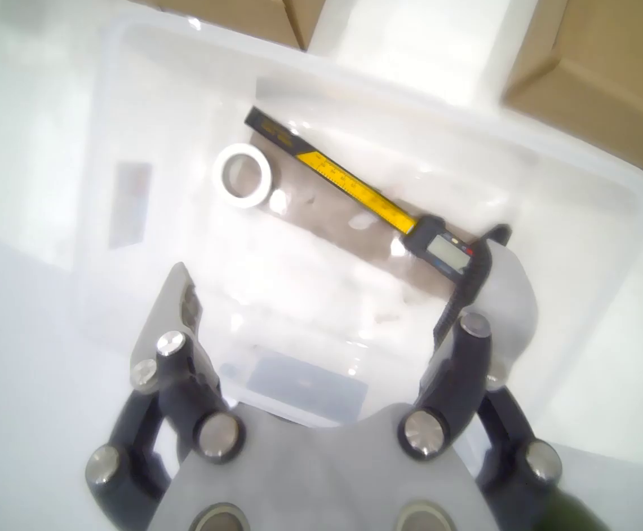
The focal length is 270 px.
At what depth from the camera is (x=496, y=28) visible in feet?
0.594

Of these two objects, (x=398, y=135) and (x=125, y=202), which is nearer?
(x=398, y=135)

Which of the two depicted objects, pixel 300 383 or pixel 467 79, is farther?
pixel 300 383

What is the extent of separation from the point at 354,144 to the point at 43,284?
36.1 centimetres

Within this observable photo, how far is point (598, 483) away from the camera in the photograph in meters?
0.272

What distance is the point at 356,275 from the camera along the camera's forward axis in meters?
0.242

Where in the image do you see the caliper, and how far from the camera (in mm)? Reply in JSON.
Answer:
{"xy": [358, 194], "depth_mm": 214}

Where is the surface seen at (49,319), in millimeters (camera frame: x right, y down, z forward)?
(-310, 62, 303)

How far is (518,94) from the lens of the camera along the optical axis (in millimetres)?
171

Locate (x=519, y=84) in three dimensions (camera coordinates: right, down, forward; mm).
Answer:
(133, -122, 164)

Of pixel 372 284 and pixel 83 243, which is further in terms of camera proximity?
pixel 83 243

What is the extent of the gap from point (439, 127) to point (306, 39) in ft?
0.398

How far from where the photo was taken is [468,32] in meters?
0.185

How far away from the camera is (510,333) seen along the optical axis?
82mm

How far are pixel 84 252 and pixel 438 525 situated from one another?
0.351 meters

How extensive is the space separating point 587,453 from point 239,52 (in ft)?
1.689

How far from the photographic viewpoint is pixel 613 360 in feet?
0.767

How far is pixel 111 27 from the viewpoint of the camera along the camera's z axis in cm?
21.3
